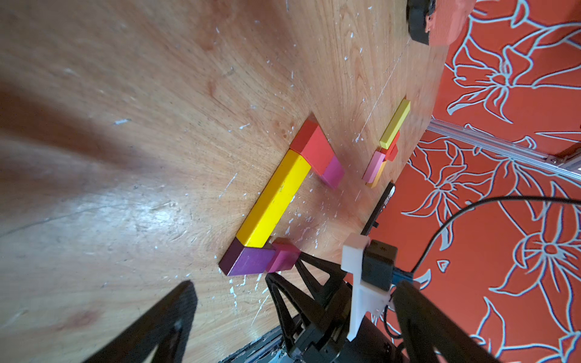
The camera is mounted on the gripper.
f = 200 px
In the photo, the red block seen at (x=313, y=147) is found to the right of the gripper.
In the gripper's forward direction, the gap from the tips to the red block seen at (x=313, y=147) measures 4.7 in.
